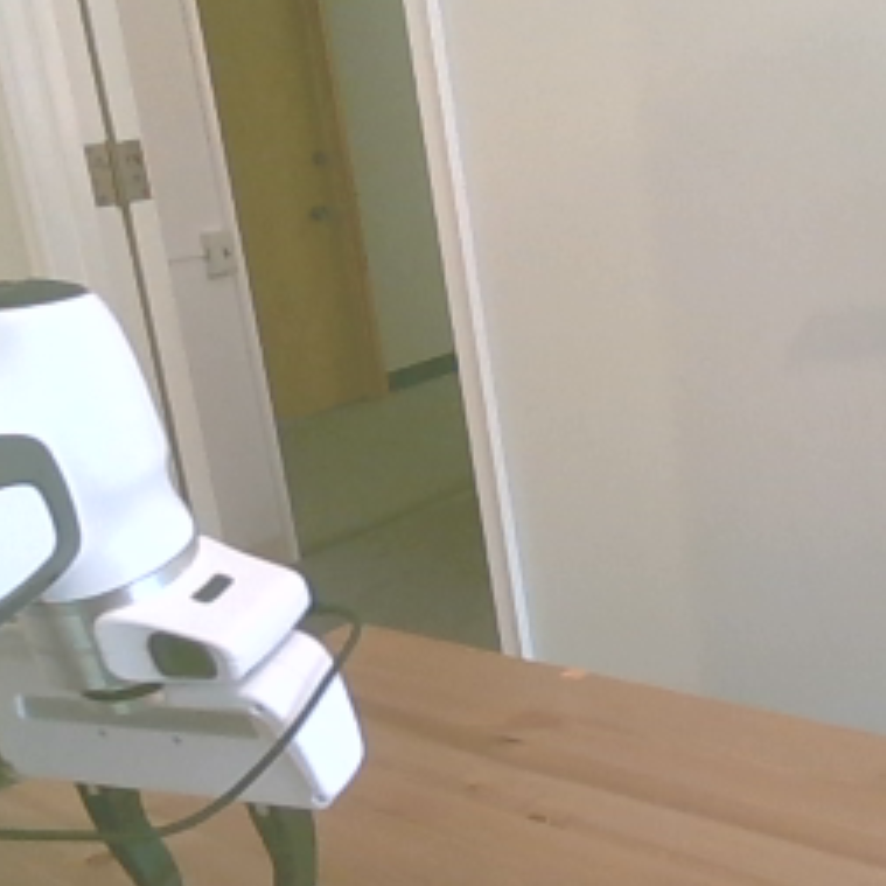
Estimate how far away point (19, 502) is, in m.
0.545
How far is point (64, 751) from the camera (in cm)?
69.0
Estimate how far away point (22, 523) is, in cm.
54.7
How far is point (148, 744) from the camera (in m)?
0.665
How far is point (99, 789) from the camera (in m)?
0.705
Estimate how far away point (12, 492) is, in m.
0.542
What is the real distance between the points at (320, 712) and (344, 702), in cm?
1.9
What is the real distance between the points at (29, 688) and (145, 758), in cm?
6.7
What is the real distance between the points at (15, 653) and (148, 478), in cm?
13.6
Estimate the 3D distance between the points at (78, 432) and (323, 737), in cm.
17.3
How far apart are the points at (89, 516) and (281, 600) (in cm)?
9.2
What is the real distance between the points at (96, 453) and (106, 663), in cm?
9.7
